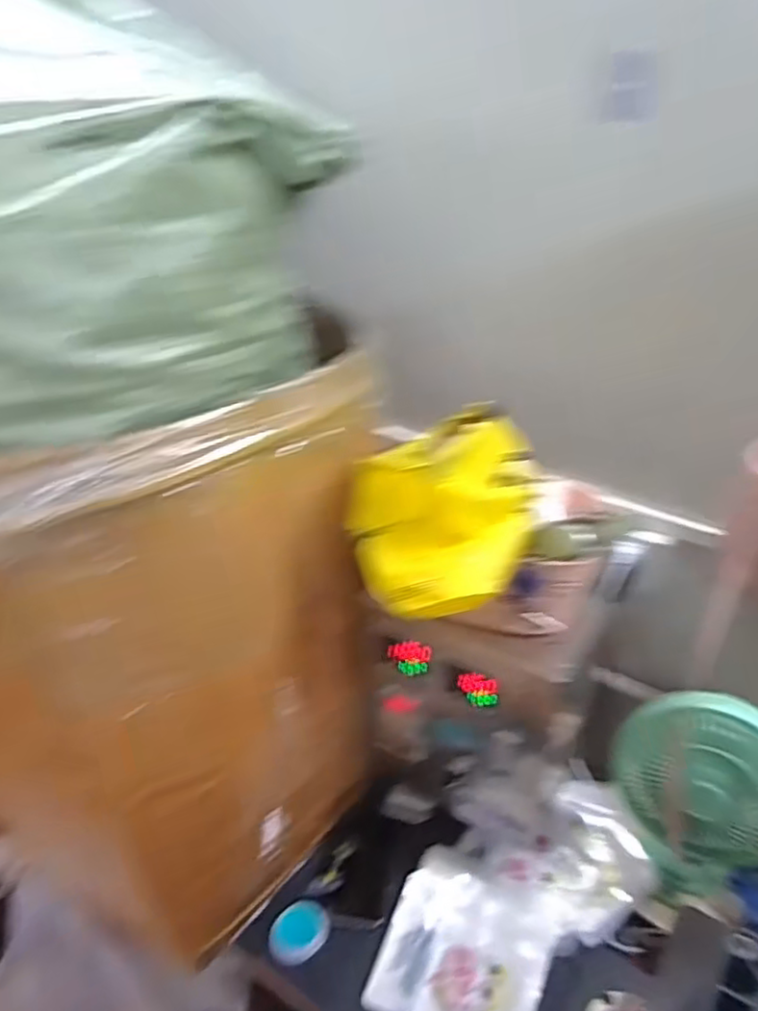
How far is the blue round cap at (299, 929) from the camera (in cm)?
85.9
